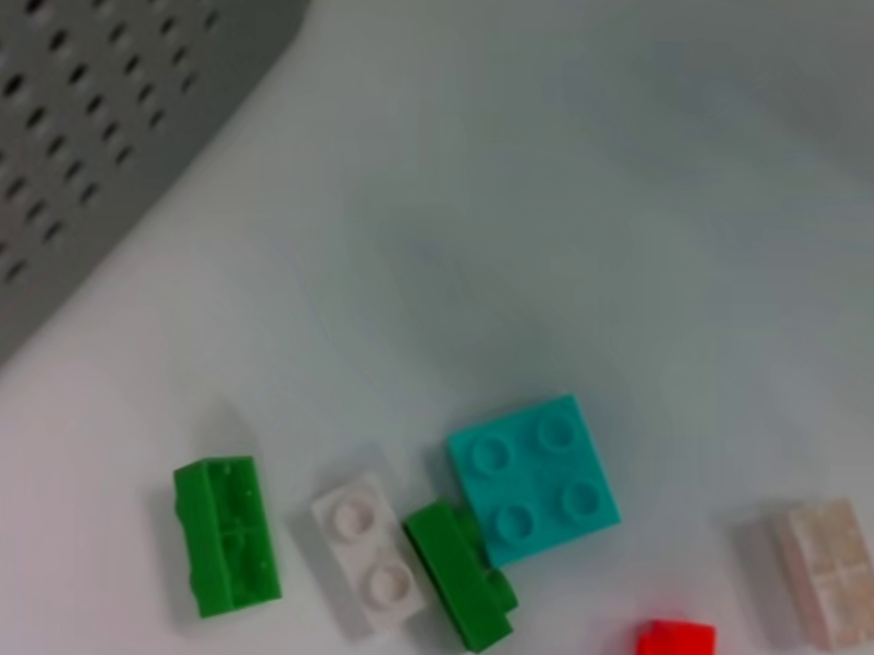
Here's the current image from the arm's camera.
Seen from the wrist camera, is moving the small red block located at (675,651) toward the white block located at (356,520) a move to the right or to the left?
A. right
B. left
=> B.
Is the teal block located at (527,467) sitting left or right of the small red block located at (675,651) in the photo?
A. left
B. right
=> A.
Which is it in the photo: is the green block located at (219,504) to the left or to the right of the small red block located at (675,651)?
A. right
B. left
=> B.
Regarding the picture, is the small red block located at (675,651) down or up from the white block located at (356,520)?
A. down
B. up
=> A.
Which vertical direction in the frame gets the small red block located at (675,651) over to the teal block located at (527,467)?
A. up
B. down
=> A.
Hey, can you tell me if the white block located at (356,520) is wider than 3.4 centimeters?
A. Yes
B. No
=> B.
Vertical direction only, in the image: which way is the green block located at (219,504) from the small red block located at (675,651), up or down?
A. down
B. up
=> B.
